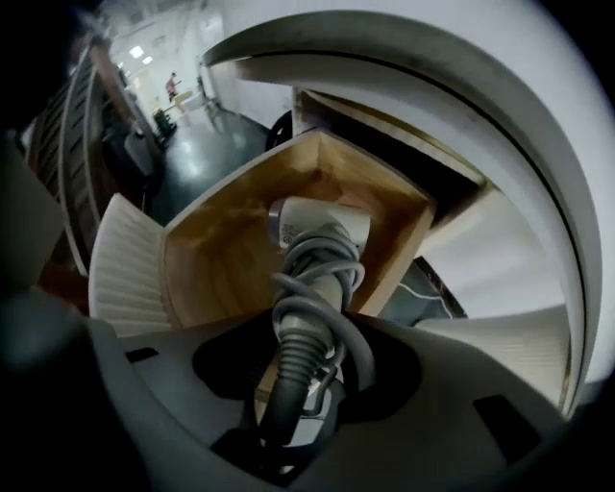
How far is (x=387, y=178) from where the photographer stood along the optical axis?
0.18 m

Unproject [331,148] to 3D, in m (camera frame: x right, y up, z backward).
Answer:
(0.041, 0.160, -0.217)

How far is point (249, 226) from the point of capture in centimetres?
25.0

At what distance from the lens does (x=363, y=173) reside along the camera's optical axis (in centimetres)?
20.9

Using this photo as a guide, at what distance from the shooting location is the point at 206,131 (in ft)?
4.92

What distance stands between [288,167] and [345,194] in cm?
12.2

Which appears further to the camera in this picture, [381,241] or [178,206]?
[178,206]

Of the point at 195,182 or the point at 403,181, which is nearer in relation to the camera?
the point at 403,181

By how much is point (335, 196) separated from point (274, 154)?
0.469 ft

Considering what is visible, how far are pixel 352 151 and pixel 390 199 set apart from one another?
0.10 m

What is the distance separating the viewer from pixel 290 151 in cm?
19.8

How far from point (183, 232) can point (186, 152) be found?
206.7cm

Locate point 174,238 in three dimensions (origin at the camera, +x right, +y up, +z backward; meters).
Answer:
(-0.170, 0.006, -0.149)

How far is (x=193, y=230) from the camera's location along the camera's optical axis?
168 millimetres

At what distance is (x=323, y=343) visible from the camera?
2.54 inches

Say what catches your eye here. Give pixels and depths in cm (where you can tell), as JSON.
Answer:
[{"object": "open wooden drawer", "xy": [212, 241], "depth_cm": 20.8}, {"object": "hair dryer", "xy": [317, 220]}]

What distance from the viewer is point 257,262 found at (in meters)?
0.23

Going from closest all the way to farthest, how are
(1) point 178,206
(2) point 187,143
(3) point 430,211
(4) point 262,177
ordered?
(3) point 430,211
(4) point 262,177
(1) point 178,206
(2) point 187,143
